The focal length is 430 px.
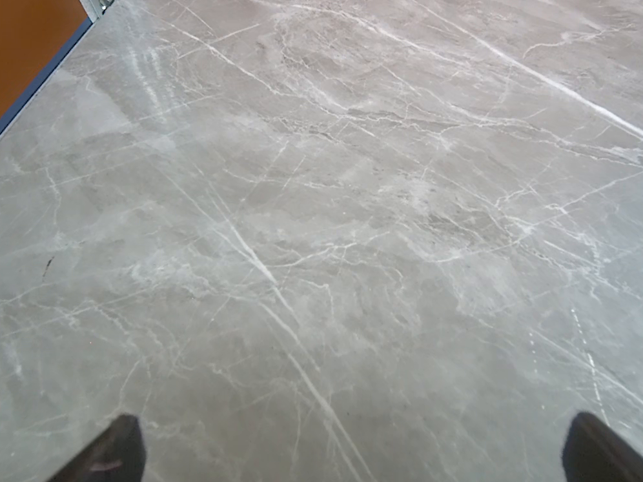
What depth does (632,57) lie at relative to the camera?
246mm

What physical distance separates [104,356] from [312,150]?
0.131 meters

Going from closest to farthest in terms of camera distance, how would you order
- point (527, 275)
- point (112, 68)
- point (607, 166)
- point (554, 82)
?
point (527, 275)
point (607, 166)
point (554, 82)
point (112, 68)

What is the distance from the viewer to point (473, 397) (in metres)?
0.158

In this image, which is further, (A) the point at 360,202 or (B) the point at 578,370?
(A) the point at 360,202

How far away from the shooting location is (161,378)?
180 mm

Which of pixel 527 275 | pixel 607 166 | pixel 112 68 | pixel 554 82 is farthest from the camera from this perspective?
pixel 112 68

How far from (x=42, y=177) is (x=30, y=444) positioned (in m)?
0.138

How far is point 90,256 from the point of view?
218 millimetres

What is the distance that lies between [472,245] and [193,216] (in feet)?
0.445

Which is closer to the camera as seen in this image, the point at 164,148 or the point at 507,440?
the point at 507,440

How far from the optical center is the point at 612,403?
15.0cm

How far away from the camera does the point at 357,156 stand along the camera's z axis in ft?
0.758

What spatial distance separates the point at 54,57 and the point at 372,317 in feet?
1.279

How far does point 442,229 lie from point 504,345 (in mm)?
55

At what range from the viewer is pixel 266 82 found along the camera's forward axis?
0.276 meters

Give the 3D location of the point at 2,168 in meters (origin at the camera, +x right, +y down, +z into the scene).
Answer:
(-0.180, -0.040, 0.261)

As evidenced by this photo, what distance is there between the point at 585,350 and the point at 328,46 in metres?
0.231

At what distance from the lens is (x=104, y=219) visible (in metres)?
0.230

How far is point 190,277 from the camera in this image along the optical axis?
20.4 centimetres

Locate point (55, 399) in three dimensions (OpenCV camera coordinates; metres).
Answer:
(-0.100, 0.055, 0.182)

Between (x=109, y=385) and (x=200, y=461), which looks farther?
(x=109, y=385)

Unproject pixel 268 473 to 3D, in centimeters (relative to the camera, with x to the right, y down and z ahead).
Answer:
(-1.7, 7.2, 15.6)
